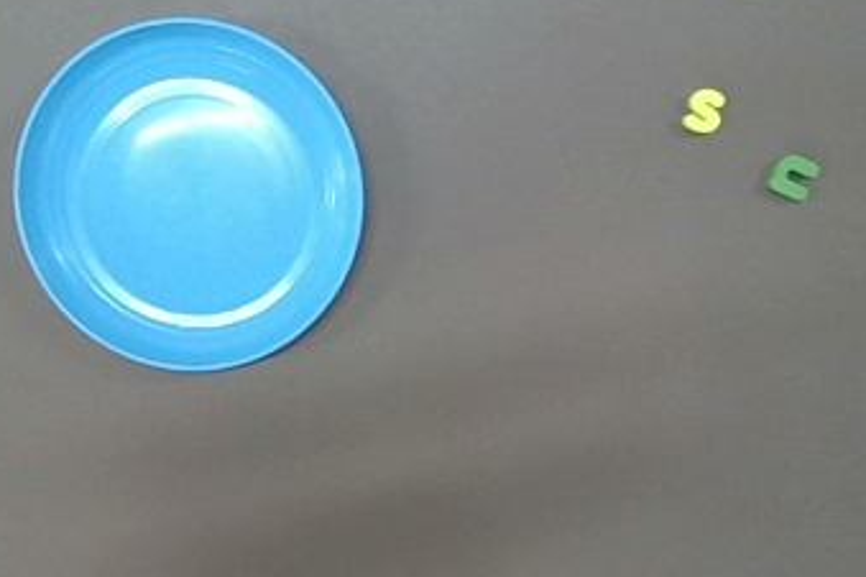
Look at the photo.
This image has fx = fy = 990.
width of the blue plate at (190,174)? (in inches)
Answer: About 7.7 inches across.
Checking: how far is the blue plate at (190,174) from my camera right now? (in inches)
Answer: 22.6 inches, roughly.
